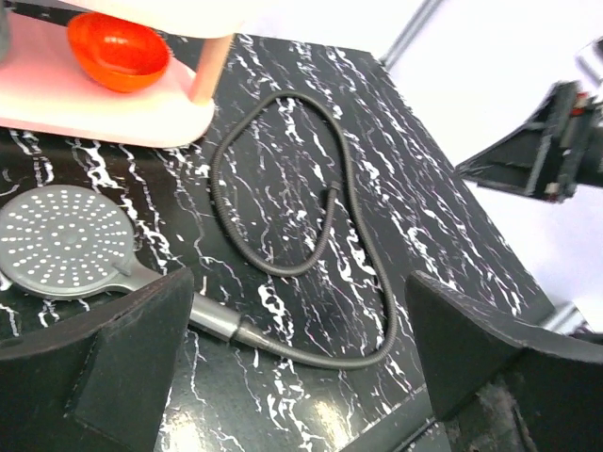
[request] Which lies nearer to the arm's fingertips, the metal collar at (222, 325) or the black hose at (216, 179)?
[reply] the metal collar
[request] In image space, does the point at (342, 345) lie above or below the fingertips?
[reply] below
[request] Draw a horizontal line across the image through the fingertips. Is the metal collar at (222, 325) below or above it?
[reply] below
